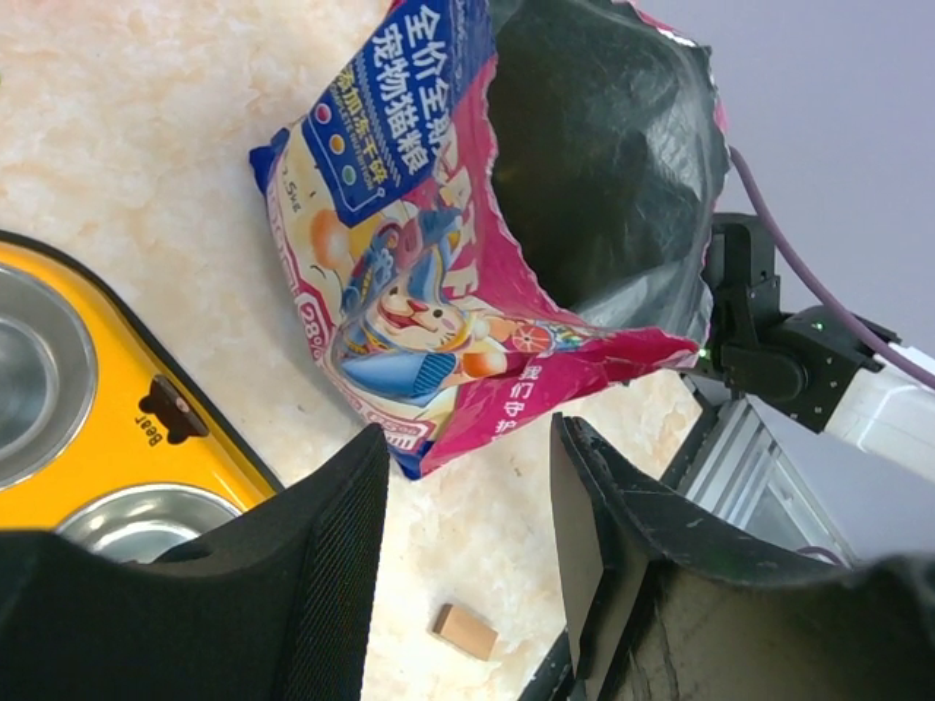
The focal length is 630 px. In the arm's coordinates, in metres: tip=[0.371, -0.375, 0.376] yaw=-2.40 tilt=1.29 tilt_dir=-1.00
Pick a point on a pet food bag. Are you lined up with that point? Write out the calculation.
Pet food bag: at (425, 205)
Spot straight below the gripper: (211, 538)
Offset right in the picture: about 0.044 m
Offset up in the picture: about 0.153 m
Picture right, in the arm's axes = (cos(yaw), sin(yaw)) = (cos(-2.40), sin(-2.40)) = (-0.737, -0.675)
Picture up, in the arm's axes = (-sin(yaw), cos(yaw)) = (0.675, -0.737)
Move = offset right * picture right + offset up * picture up = 0.044 * (-0.737, -0.675) + 0.153 * (0.675, -0.737) = (0.071, -0.142) m
Target = tip + move = (0.371, -0.375) + (0.071, -0.142) = (0.442, -0.517) m
Length of the move = sqrt(0.071^2 + (-0.142)^2) = 0.159 m
Lined up (within 0.02 m)? 0.159 >= 0.02, so no
